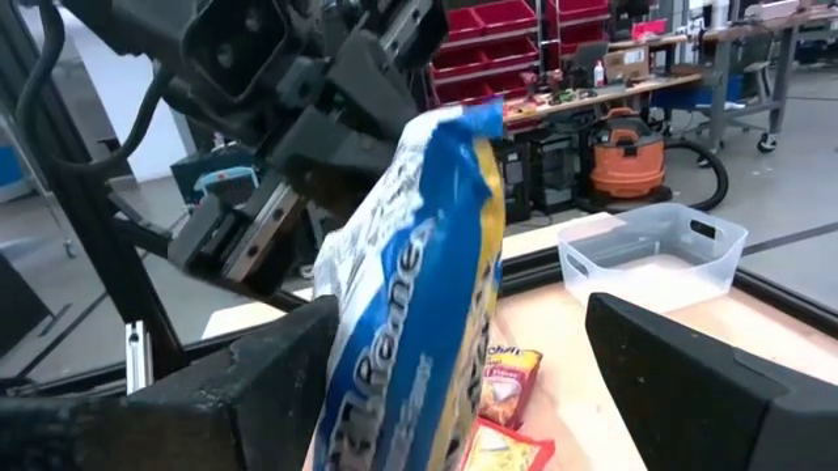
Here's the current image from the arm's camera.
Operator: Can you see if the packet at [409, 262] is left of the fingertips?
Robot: yes
